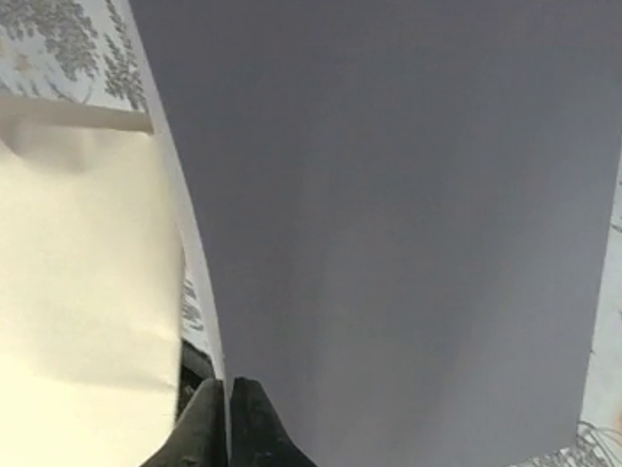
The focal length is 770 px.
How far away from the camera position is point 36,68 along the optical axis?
41.4 centimetres

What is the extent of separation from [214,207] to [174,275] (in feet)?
0.087

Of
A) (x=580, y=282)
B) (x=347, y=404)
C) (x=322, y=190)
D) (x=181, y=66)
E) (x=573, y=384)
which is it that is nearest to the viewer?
(x=181, y=66)

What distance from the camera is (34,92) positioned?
17.02 inches

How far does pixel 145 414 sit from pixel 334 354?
0.158ft

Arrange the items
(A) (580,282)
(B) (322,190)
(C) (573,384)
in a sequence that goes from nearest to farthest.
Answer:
(B) (322,190) < (A) (580,282) < (C) (573,384)

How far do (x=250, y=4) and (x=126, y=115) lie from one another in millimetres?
35

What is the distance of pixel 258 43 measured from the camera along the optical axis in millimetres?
124

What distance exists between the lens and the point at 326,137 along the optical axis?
139 millimetres

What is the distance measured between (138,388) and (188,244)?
5.1 cm

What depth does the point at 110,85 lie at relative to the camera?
0.362 m

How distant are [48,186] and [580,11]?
109 mm

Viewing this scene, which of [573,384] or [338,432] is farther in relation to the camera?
[573,384]

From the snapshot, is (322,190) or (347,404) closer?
(322,190)

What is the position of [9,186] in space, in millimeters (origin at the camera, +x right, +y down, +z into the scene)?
(-57, -9, 141)

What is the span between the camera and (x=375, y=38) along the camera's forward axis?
13.6 centimetres

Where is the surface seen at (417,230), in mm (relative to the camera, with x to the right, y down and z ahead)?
(22, 0, 163)

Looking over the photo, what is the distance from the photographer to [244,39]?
122mm

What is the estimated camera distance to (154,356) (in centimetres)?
16.4

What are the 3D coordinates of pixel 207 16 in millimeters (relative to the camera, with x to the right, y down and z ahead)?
(-16, -33, 118)

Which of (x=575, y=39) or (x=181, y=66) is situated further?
(x=575, y=39)

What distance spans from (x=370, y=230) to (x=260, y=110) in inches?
1.50

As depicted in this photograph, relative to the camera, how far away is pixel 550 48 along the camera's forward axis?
0.520ft
